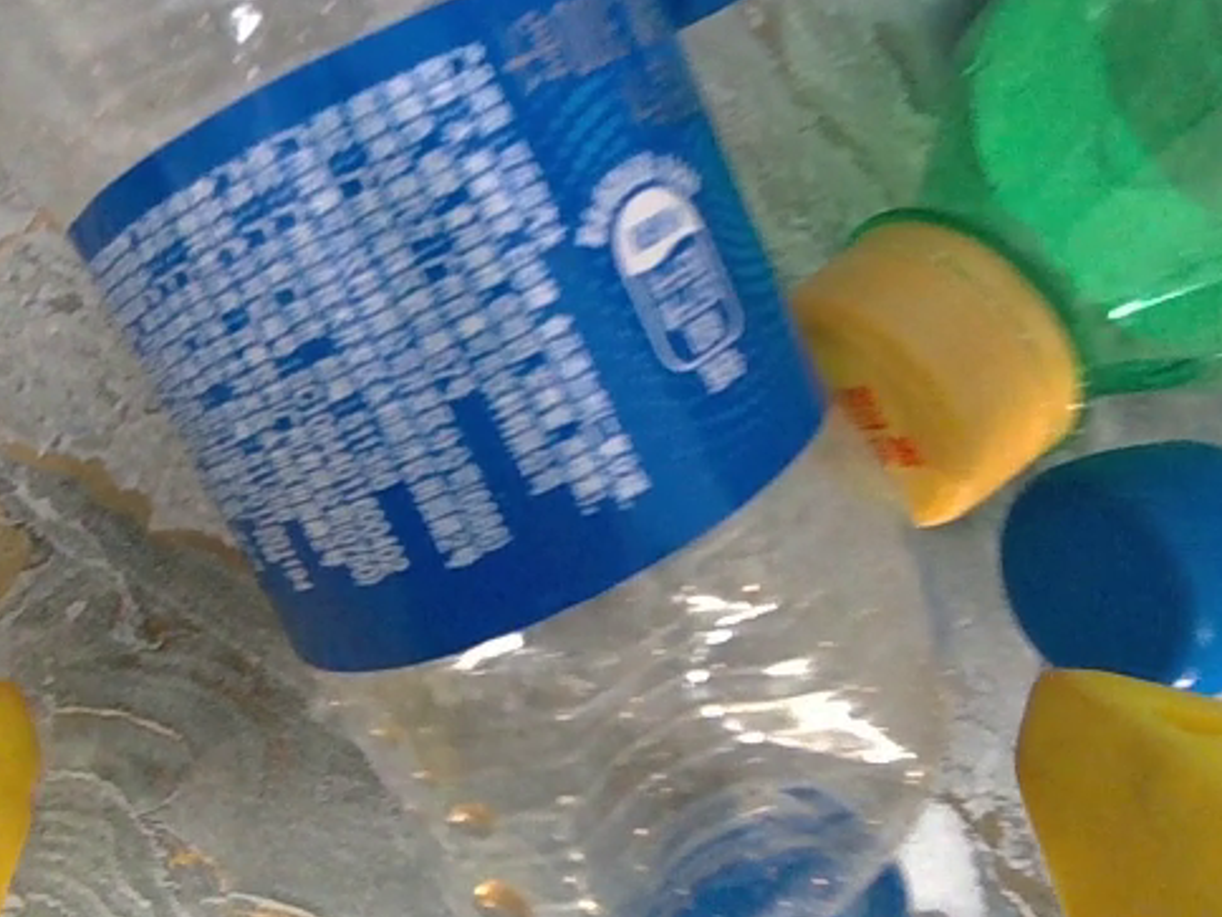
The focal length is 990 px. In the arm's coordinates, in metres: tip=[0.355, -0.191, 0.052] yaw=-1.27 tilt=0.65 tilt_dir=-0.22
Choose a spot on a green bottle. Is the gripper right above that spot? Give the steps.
Green bottle: pixel (1150, 130)
Where the gripper would land: (521, 733)
Gap right in the picture ≈ 0.065 m
Gap up in the picture ≈ 0.061 m
Picture right, in the arm's axes = (cos(yaw), sin(yaw)) = (cos(-1.27), sin(-1.27)) = (0.296, -0.955)
Picture up, in the arm's axes = (-sin(yaw), cos(yaw)) = (0.955, 0.296)
Move = gap right · picture right + gap up · picture up = 0.065 · (0.296, -0.955) + 0.061 · (0.955, 0.296) = (0.077, -0.044) m
New position = tip + move = (0.355, -0.191) + (0.077, -0.044) = (0.432, -0.235) m
Distance to move = √(0.077² + (-0.044)²) = 0.089 m
Lined up (within 0.02 m)? 0.089 ≥ 0.02, so no
